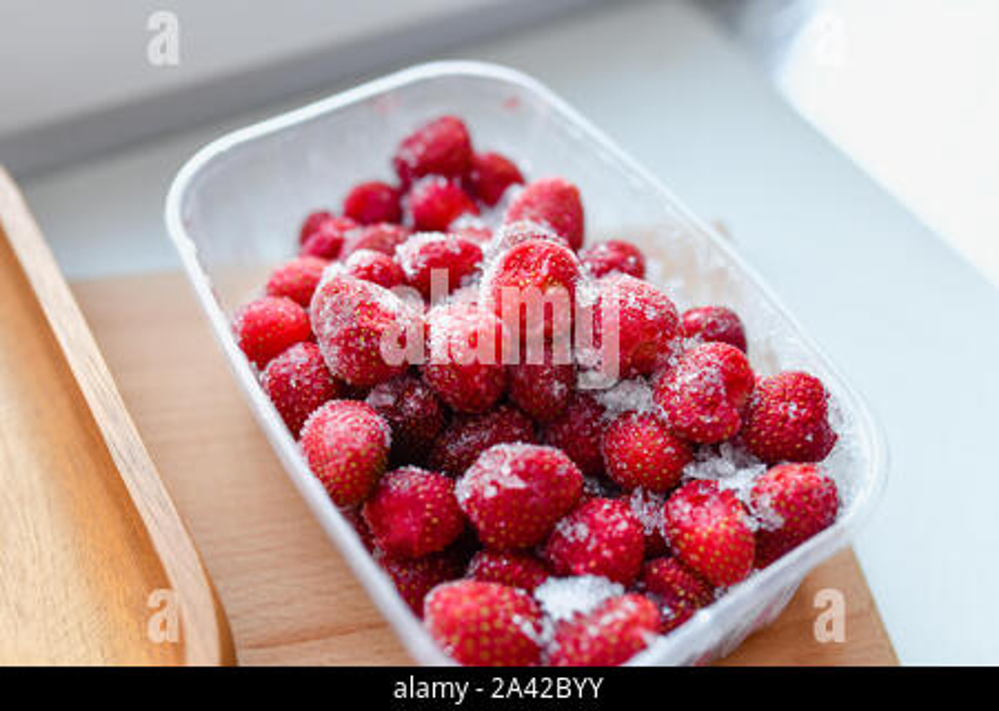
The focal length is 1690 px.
<question>Estimate the camera's range to the plastic container at (x=620, y=196).</question>
<answer>~41.9 cm</answer>
<question>Work out how much farther point (x=256, y=85) lies from the camera than the wooden cutting board at (x=280, y=527) does.</question>
<answer>~11.7 cm</answer>
<question>Figure out the depth difference between point (x=267, y=472) and the closer frozen strawberry at (x=518, y=494)</question>
<answer>~6.4 cm</answer>
<question>how far away is the pile of strawberries at (x=527, y=423) from the camera in this shot</question>
<answer>~35.4 cm</answer>
<question>From this vantage point, how far off is point (x=531, y=574)?</question>
<answer>~33.3 cm</answer>
